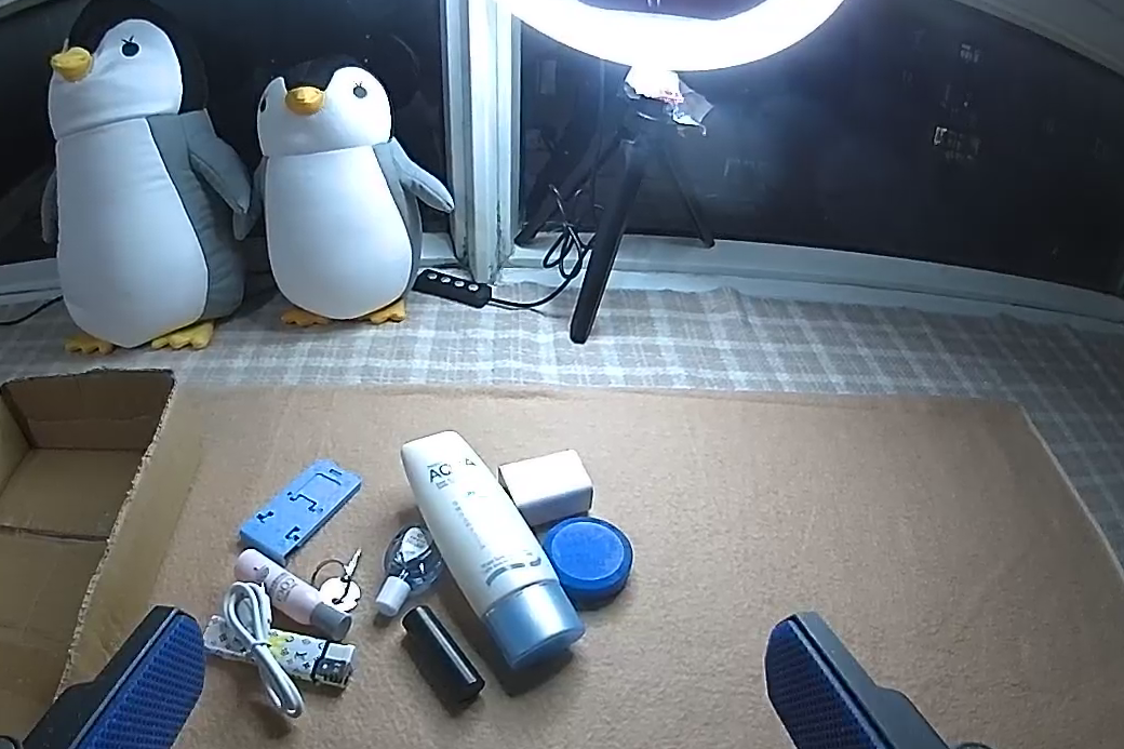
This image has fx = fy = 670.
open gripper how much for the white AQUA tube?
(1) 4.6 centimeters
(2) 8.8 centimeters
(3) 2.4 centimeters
1
